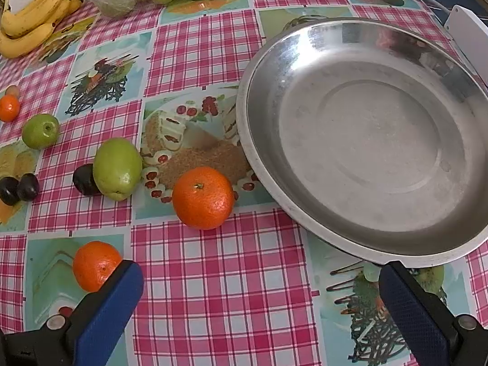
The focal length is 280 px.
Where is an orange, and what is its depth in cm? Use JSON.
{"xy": [204, 197], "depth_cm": 16.1}
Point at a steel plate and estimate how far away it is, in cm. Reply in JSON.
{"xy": [380, 144], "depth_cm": 20.6}
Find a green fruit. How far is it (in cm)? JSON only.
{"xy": [118, 163], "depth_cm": 17.6}
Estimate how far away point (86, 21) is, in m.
0.339
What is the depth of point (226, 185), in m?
0.170
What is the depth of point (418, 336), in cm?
6.7
